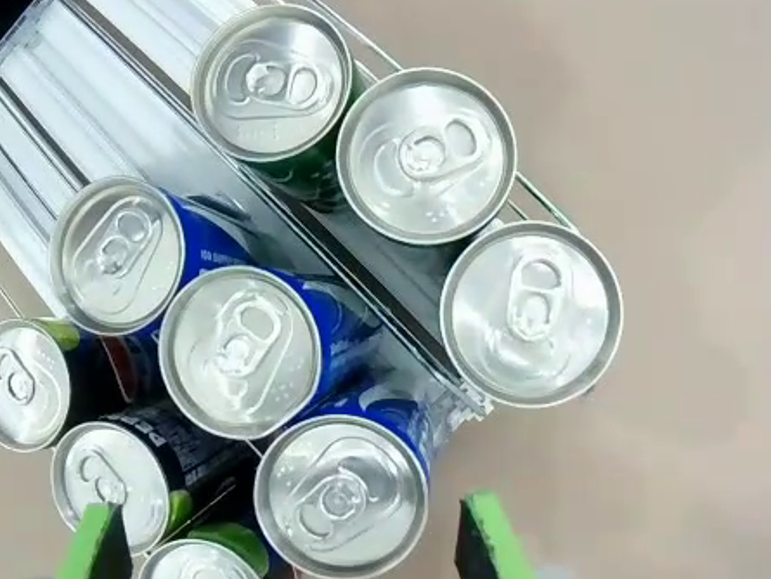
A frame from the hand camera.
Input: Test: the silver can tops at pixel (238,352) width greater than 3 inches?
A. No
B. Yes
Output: A. No
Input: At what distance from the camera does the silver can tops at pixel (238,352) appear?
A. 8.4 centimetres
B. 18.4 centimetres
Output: B. 18.4 centimetres
